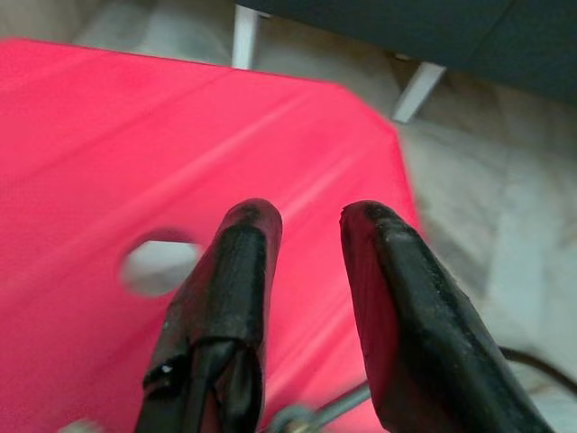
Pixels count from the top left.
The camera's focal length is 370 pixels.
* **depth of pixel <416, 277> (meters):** 0.061
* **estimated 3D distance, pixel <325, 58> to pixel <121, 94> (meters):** 0.835
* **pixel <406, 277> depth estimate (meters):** 0.061
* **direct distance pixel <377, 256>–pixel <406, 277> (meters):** 0.008
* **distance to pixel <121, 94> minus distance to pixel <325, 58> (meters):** -0.740
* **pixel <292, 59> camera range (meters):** 0.913
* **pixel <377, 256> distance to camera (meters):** 0.068
